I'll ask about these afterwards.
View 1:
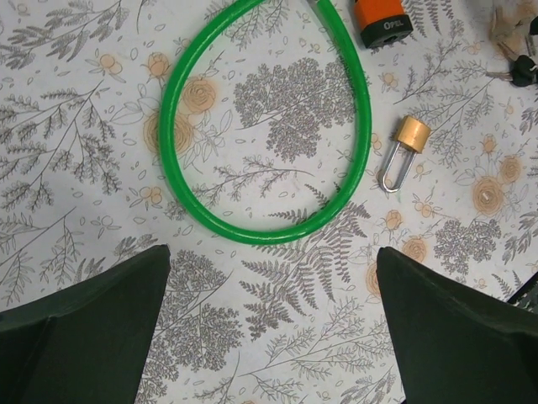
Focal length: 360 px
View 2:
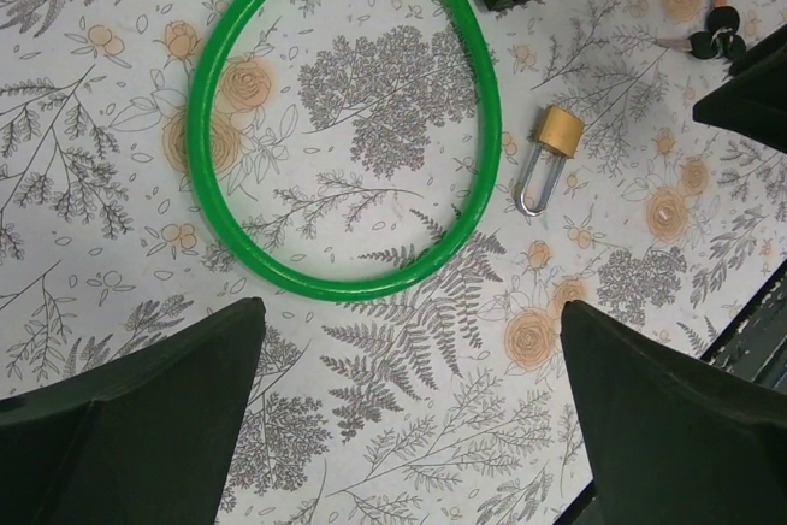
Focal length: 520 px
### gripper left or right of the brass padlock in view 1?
left

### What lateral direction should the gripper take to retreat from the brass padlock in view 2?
left

